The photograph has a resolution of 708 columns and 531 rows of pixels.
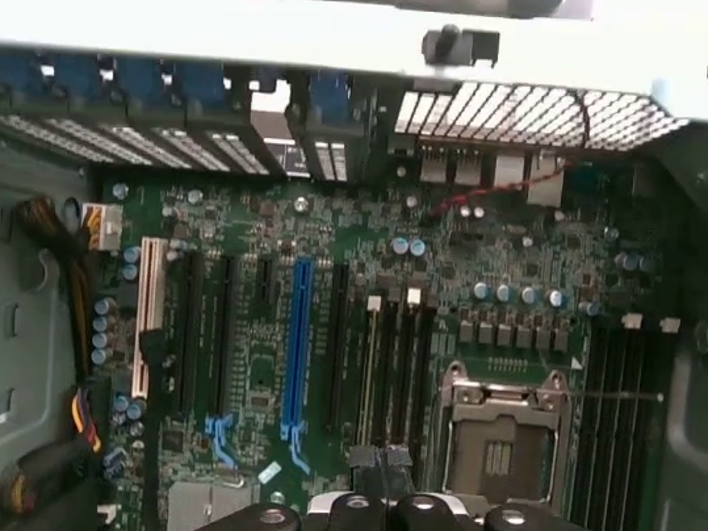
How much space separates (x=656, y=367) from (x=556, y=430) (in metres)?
0.07

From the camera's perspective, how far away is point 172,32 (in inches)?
5.28

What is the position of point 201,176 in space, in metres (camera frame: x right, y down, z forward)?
(-0.084, -0.049, 0.286)

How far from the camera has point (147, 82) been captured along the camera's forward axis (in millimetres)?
167

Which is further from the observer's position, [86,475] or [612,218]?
[612,218]

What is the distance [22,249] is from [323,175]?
14.4 centimetres

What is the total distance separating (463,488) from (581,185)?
0.585ft

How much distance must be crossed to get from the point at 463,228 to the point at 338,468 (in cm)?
15.1

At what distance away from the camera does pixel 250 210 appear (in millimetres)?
287

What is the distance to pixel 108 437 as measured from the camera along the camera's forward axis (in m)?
0.28

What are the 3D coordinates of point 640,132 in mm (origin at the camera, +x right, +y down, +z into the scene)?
(120, -56, 219)

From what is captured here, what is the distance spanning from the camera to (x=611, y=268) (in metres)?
0.29

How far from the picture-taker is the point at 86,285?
0.889 ft

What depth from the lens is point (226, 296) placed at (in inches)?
11.02

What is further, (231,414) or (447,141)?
(231,414)

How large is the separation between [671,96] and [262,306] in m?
0.21

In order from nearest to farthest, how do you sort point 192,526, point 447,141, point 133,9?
point 133,9 → point 447,141 → point 192,526

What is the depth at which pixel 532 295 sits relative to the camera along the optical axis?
277 mm

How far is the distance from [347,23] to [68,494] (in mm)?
240

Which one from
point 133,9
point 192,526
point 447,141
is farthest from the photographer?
point 192,526

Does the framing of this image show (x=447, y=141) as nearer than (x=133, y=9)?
No

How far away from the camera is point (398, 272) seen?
0.29 m

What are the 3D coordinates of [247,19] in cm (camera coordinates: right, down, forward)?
(-2.7, -6.3, 13.4)
